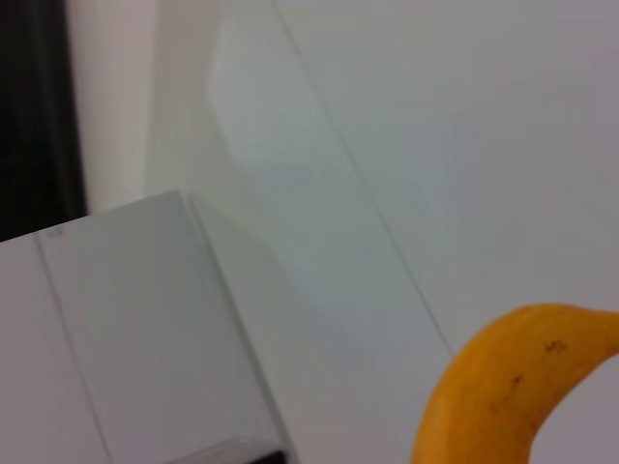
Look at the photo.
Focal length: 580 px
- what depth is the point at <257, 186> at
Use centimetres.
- 100.3 cm.
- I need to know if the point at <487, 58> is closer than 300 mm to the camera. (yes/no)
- No.
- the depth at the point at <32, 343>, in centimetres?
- 128.5 cm.
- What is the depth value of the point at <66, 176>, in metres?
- 3.589 m.
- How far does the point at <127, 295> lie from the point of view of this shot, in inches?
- 53.5 in.
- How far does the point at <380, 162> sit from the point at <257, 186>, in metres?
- 0.400 m.
